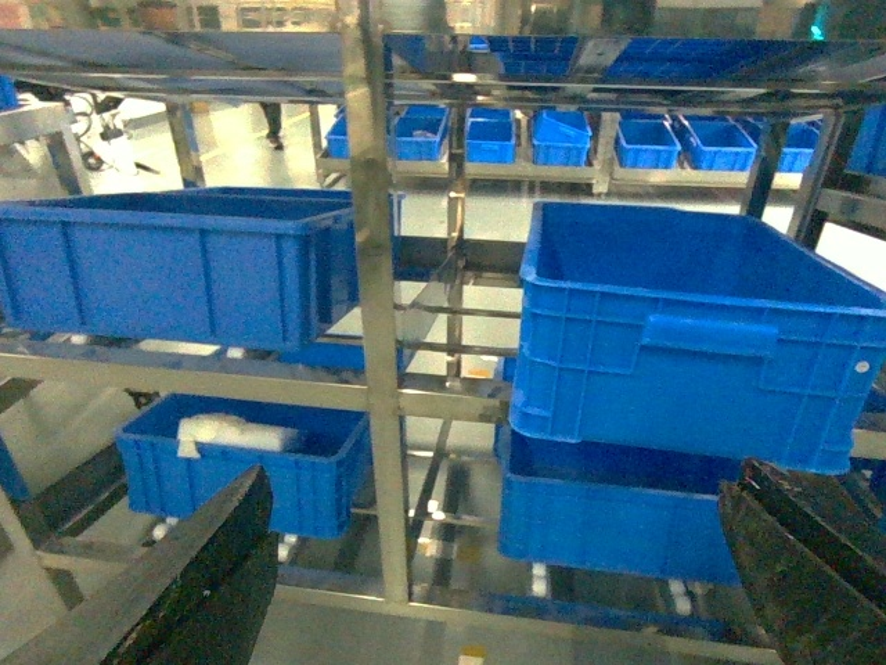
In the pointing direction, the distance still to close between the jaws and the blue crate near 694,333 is 33.4 centimetres.
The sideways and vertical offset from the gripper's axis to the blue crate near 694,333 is 19.2 centimetres right and 16.0 centimetres down.
